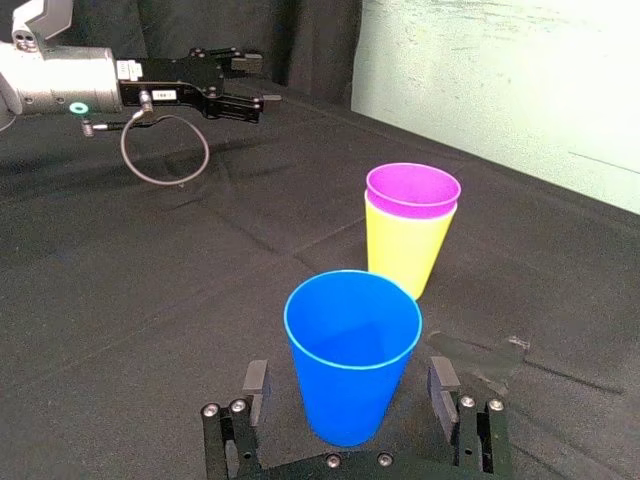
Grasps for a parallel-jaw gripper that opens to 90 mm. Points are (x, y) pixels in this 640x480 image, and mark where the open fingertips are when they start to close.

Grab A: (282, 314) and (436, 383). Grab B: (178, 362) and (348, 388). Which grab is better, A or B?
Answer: A

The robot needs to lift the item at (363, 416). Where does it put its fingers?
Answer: [[266, 345], [434, 364]]

